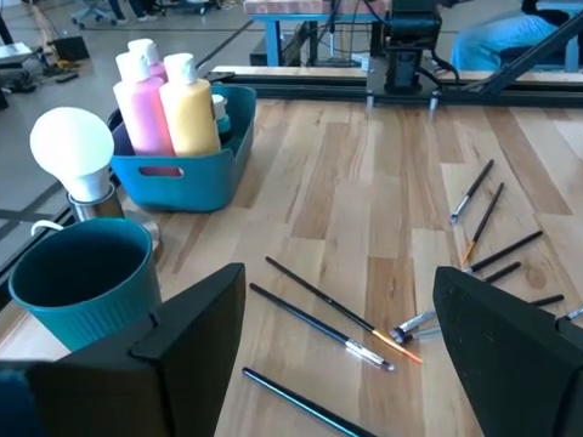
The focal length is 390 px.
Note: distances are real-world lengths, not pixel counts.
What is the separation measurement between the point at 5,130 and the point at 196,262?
3.20m

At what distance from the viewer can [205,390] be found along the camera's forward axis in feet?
0.25

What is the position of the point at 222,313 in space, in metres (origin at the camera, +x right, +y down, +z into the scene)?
(-0.015, 0.021, 0.086)

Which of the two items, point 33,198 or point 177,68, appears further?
point 33,198

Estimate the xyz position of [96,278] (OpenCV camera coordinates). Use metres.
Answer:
(-0.143, 0.044, 0.292)

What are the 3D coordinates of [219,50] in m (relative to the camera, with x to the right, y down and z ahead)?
(-0.717, -1.675, 3.944)

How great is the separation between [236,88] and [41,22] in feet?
15.66

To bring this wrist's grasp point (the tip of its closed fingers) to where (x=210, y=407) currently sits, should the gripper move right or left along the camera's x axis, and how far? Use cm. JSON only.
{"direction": "left", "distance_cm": 3.1}

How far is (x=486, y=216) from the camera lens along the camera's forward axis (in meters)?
0.42

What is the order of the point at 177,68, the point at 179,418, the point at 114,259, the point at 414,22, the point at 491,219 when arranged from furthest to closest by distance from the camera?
the point at 414,22 → the point at 491,219 → the point at 177,68 → the point at 114,259 → the point at 179,418

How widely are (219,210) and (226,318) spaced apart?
37.7 cm

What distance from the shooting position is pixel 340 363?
0.29 meters

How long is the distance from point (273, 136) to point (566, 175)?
1.315ft

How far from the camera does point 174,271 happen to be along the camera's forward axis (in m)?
0.38

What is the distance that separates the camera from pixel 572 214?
1.364 feet

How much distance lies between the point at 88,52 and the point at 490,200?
460.5 centimetres

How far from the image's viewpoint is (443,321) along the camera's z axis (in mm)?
99

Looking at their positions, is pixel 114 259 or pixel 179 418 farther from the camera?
pixel 114 259

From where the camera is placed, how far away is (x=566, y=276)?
0.35 meters

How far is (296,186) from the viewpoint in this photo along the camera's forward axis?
1.605 feet

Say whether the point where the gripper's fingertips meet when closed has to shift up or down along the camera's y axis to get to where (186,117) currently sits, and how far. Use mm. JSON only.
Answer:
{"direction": "up", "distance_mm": 121}

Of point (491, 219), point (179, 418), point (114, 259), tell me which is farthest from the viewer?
point (491, 219)

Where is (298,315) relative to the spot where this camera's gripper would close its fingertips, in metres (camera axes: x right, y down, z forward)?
(-0.009, 0.061, 0.220)

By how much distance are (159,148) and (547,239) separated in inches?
16.23

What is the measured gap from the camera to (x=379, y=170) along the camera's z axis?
1.675 ft

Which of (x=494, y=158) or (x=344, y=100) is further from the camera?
(x=344, y=100)

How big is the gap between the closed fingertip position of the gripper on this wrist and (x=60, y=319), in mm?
188
